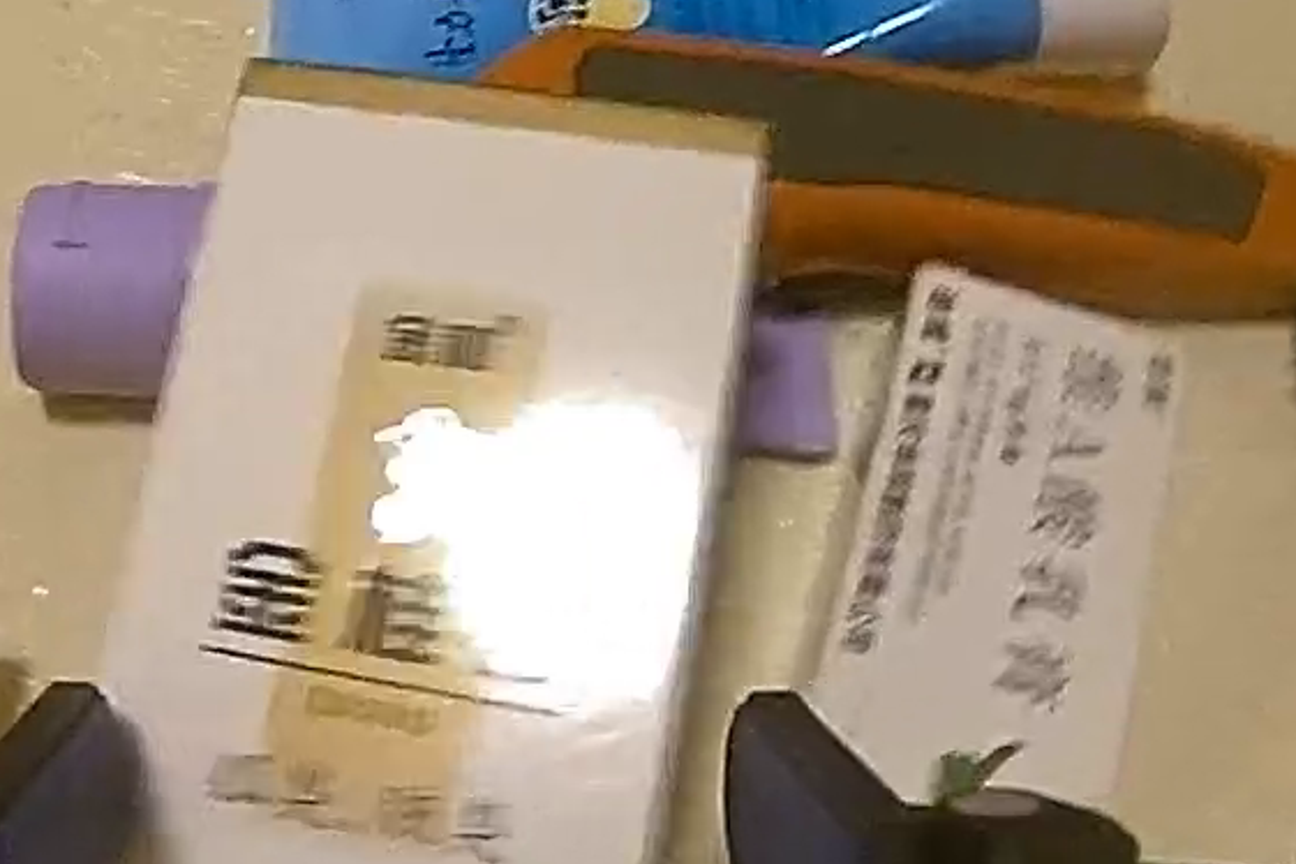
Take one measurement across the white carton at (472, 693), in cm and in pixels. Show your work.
Actual size ≈ 5.2 cm
Opposite edges: (116, 609), (671, 741)
Size in pixels = √((671 - 116)² + (741 - 609)²) = 570 px
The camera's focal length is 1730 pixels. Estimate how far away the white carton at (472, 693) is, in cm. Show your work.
Distance from the camera = focal length × actual size / size in pixels = 1730 × 5.2 / 570 = 15.8 cm
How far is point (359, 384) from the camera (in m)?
0.16
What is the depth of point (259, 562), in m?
0.16
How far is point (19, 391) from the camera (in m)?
0.24
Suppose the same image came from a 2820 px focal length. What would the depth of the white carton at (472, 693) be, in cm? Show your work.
Distance from the camera = focal length × actual size / size in pixels = 2820 × 5.2 / 570 = 25.7 cm
